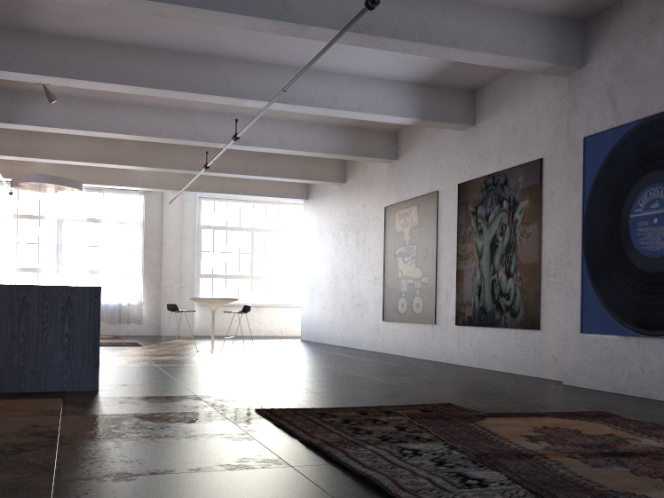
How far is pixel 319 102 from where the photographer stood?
419 inches

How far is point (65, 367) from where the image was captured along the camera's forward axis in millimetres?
7271

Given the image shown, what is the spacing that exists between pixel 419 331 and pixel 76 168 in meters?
9.30

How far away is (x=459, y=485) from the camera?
3.41 meters

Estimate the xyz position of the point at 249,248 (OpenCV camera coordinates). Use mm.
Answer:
(-2274, -12, 22150)

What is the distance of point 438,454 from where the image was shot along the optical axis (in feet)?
13.6

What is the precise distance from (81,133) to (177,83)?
3334 mm

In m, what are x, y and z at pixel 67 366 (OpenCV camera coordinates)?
(-2.40, 1.07, 7.28)

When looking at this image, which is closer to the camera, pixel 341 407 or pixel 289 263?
pixel 341 407

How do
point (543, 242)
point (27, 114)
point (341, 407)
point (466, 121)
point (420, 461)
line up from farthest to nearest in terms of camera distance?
1. point (27, 114)
2. point (466, 121)
3. point (543, 242)
4. point (341, 407)
5. point (420, 461)

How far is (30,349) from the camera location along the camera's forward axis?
720 centimetres

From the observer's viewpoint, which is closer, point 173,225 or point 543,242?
point 543,242

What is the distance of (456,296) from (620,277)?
4.08 m

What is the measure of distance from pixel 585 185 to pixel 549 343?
203cm

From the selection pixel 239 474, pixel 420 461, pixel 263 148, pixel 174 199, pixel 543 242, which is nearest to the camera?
pixel 239 474

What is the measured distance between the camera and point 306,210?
774 inches

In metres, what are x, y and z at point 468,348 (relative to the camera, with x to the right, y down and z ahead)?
(1.97, 1.43, 11.18)

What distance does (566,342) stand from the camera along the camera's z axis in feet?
27.9

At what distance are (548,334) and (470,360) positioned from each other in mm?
2034

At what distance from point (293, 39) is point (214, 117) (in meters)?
3.95

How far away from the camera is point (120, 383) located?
8.10 meters

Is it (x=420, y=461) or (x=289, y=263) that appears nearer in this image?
(x=420, y=461)

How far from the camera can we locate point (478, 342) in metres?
10.9
